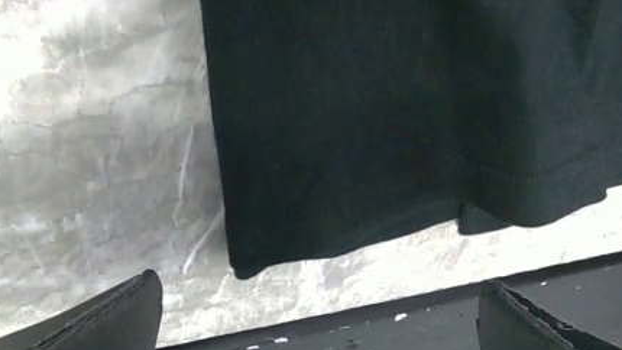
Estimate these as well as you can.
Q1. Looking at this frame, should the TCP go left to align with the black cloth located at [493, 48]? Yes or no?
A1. no

